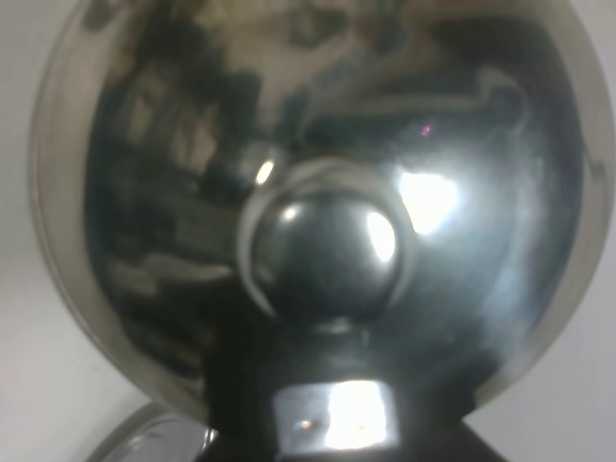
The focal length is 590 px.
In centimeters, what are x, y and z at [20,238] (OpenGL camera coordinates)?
(-8.9, -0.2, -18.5)

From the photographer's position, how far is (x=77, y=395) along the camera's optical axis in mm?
242

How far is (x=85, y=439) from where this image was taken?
0.839 ft

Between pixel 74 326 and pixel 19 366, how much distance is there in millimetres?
23

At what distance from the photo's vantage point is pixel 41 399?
0.226 meters

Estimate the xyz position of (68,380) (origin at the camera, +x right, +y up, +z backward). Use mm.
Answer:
(-94, -59, -233)

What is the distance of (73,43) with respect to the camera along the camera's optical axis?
6.64 inches

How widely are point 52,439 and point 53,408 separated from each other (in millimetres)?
16

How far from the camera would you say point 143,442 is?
256 mm

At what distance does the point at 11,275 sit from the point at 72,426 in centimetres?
9.0

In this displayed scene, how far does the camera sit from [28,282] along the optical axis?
0.639ft

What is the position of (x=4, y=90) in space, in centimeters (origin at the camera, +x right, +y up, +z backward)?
(-8.3, 3.9, -16.3)

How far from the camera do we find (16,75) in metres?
0.165

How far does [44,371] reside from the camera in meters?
0.221

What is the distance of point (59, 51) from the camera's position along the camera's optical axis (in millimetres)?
170
